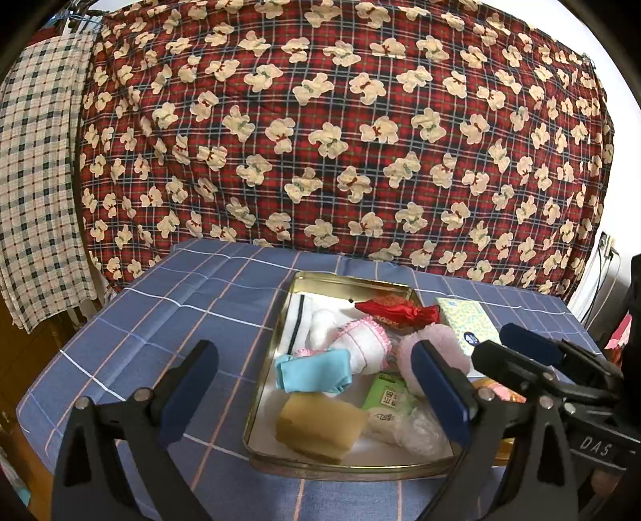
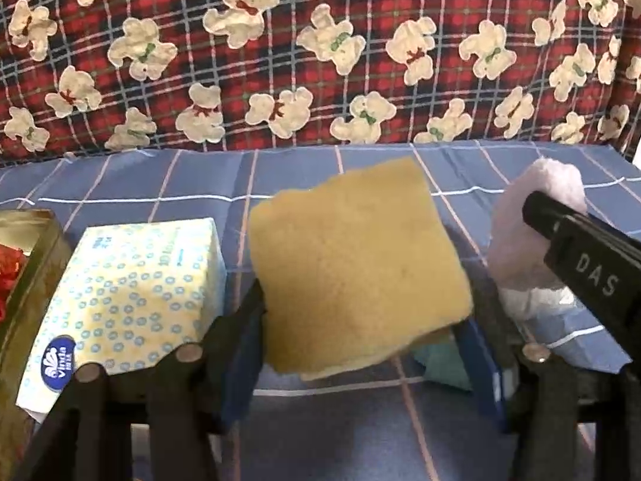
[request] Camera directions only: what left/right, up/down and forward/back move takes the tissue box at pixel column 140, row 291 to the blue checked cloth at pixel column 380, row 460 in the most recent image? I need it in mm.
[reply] right 112; down 79; back 7
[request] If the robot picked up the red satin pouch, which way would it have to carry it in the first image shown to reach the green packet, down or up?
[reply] down
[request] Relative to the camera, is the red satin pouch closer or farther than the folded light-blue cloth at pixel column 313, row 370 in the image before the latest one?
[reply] farther
